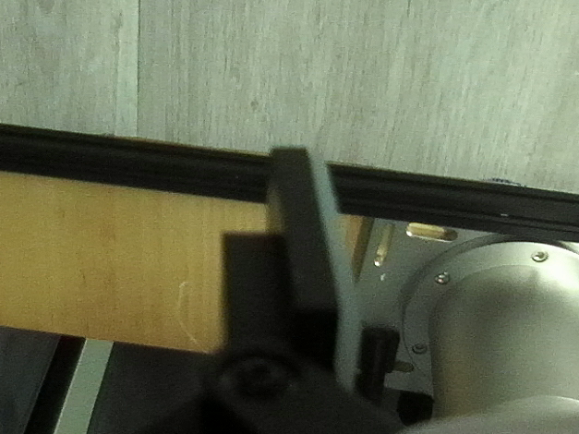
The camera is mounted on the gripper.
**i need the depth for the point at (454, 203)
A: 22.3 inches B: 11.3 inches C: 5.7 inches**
A

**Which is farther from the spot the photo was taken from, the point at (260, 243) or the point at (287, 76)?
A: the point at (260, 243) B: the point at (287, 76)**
B

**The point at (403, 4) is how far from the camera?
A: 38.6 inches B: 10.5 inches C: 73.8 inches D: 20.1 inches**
D

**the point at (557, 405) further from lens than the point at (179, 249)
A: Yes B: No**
B

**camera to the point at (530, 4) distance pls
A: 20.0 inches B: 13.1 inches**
A

